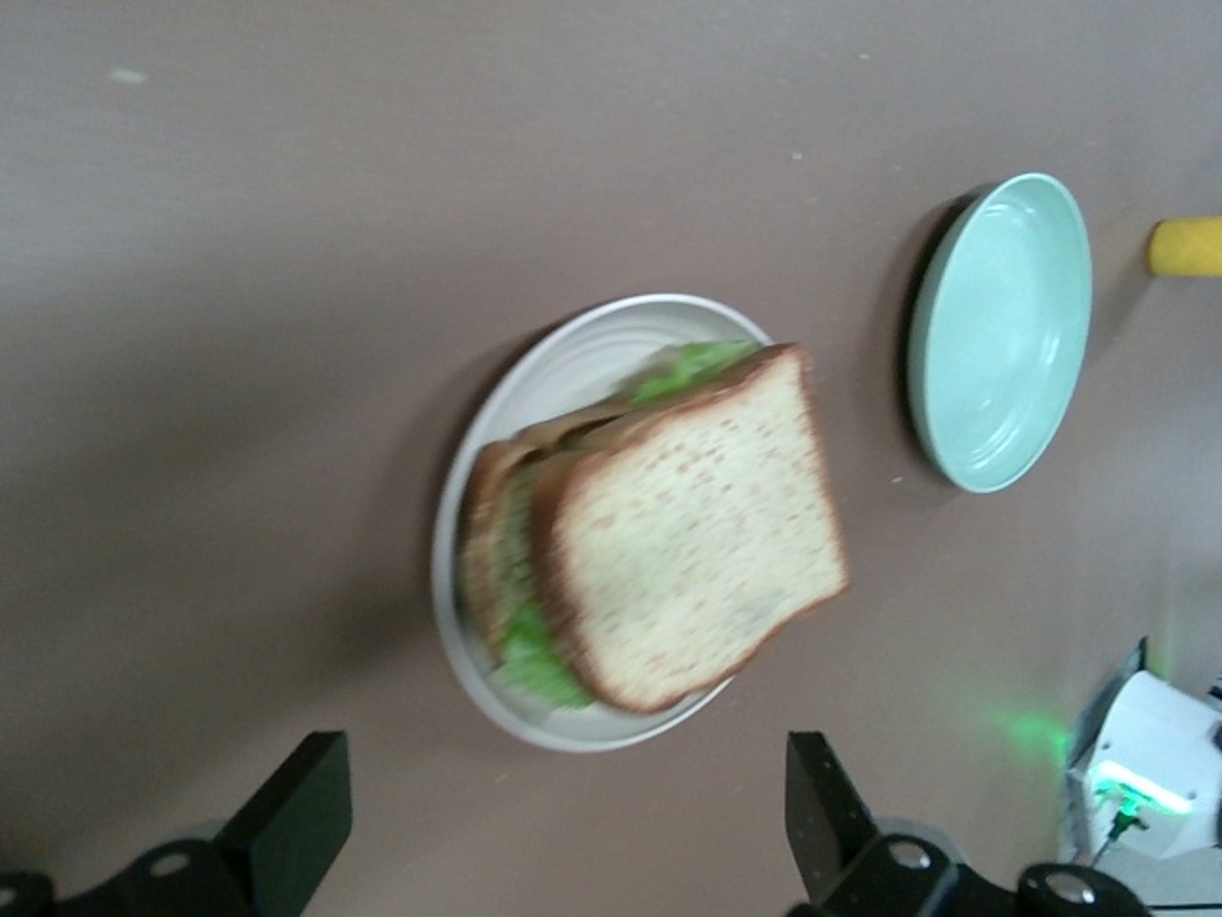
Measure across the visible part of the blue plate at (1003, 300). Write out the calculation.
Actual size ≈ 19.8 cm
Opposite edges: (972, 489), (1027, 175)
Apparent size = √((1027 − 972)² + (489 − 175)²) = 319 px
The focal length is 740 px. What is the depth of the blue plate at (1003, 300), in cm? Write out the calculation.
Distance = focal length × actual size ÷ apparent size = 740 × 19.8 ÷ 319 = 45.9 cm
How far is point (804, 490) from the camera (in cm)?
30.8
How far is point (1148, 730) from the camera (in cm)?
76.4
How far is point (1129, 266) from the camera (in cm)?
61.6
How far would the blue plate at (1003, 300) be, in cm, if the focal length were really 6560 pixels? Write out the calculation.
Distance = focal length × actual size ÷ apparent size = 6560 × 19.8 ÷ 319 = 407.2 cm
